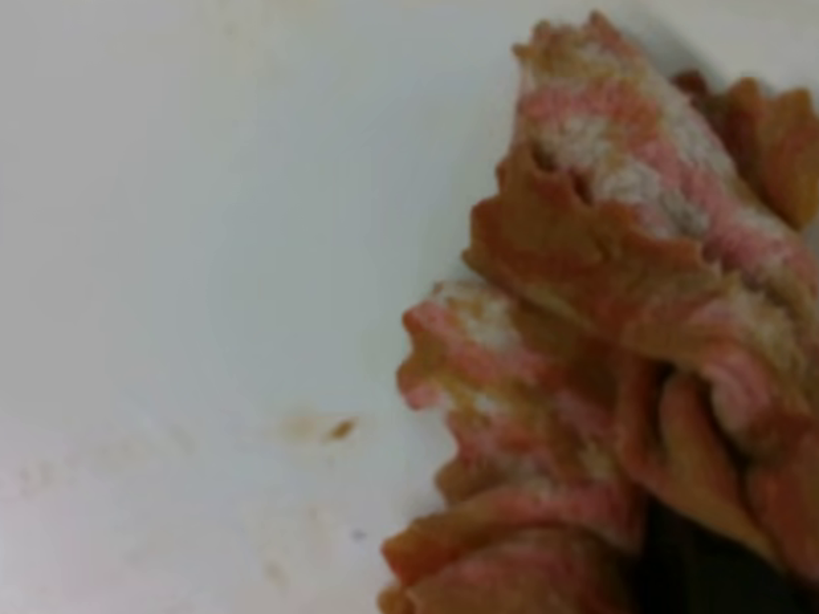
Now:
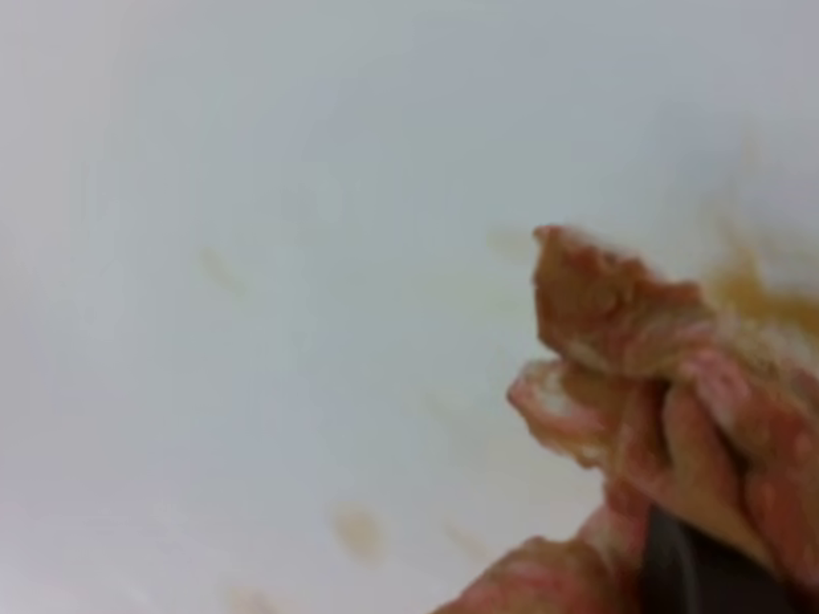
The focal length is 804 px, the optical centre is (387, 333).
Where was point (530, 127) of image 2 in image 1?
out of view
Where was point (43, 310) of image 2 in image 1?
out of view
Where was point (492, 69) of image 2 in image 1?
out of view
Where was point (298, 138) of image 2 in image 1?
out of view
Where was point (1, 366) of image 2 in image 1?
out of view
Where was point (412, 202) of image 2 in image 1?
out of view
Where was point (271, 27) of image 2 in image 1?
out of view
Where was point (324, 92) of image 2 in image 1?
out of view
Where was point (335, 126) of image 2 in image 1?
out of view
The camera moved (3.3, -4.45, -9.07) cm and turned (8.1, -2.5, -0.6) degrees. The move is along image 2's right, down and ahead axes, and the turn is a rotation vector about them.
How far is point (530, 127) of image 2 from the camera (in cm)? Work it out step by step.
Match in image 1: out of view, so can't triangulate
Depth ≈ 26.1 cm
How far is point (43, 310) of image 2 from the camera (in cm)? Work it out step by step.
Match in image 1: out of view, so can't triangulate
Depth ≈ 27.2 cm
